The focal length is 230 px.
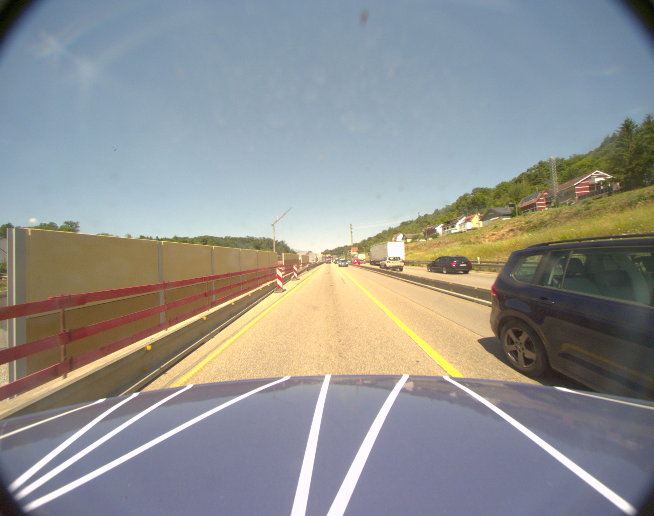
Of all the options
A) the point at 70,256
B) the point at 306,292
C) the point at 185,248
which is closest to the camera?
the point at 70,256

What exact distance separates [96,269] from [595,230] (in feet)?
96.1

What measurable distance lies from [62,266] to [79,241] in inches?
38.2

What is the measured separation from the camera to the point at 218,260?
672 inches

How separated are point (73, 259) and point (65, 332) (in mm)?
2311

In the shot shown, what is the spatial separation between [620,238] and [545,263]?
19839 millimetres

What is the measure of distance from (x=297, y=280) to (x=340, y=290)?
6850 mm

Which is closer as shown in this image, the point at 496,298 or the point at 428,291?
the point at 496,298

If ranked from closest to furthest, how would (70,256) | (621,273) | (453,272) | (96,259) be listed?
1. (621,273)
2. (70,256)
3. (96,259)
4. (453,272)

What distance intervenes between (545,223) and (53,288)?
58300 mm

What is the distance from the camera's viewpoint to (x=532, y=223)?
43375 millimetres

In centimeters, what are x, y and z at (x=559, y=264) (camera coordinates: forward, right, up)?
(250, 252, -5)

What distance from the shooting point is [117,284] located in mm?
8905

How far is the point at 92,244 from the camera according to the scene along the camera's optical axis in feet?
26.4

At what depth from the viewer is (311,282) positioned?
54.1ft

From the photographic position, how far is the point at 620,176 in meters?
42.5

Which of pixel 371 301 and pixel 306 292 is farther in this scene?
pixel 306 292

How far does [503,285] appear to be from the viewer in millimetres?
3607

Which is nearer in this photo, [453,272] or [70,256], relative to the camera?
[70,256]

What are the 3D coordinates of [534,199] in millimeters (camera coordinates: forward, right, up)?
(72843, 65314, 19348)

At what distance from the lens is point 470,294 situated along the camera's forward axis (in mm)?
3867

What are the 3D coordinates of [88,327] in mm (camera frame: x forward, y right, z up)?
(7793, -8134, -2289)

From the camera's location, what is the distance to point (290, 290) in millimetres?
12829
